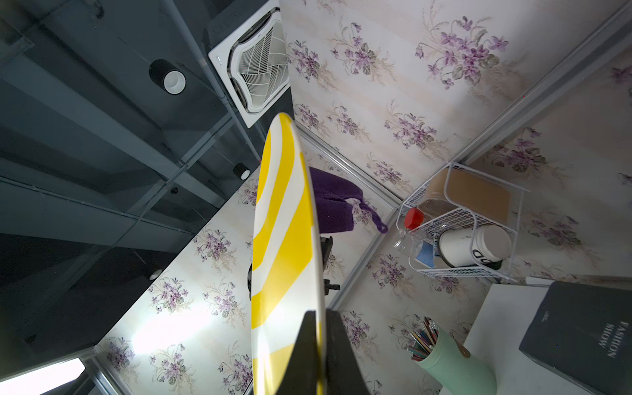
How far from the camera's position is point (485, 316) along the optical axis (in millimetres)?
697

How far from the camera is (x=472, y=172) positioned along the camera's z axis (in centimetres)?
47.5

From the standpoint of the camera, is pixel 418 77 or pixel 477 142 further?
pixel 418 77

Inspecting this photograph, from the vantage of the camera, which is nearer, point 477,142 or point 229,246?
point 477,142

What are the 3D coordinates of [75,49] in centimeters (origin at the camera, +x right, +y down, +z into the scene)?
(-185.5, -104.1, 168.9)

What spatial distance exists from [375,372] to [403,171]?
2.050ft

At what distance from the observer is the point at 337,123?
763mm

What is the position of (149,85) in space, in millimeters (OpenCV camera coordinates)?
(-1685, -1027, 2203)

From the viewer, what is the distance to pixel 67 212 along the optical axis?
179.9 centimetres

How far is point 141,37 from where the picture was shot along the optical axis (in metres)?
1.947

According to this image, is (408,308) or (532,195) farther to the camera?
(408,308)

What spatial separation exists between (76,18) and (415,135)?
8.201ft

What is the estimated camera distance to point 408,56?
0.440 m

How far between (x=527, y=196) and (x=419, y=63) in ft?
1.182

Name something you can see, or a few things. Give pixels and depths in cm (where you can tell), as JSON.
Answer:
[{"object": "plate", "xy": [283, 240], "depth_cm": 15.6}, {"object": "cloth", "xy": [333, 201]}]

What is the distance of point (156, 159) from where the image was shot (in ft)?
7.121

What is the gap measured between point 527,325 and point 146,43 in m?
2.994

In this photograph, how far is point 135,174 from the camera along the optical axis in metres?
2.426
